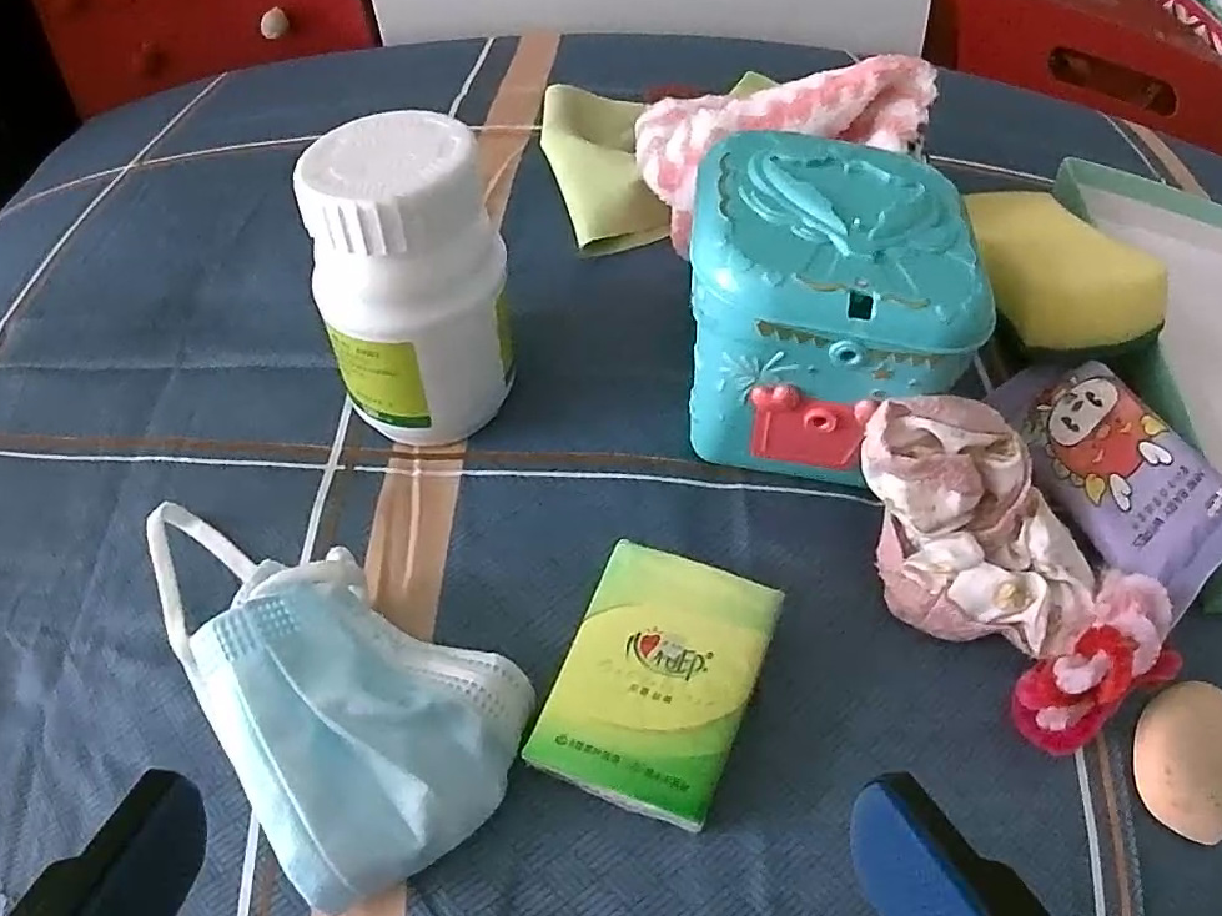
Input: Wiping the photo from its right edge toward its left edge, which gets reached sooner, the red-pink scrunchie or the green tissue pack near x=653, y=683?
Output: the red-pink scrunchie
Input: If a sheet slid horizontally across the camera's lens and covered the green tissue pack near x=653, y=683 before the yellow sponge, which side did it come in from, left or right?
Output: left
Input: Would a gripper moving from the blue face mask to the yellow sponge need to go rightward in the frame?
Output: yes
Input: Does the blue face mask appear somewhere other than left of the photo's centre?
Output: no
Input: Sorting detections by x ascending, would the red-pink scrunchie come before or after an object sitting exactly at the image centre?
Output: after
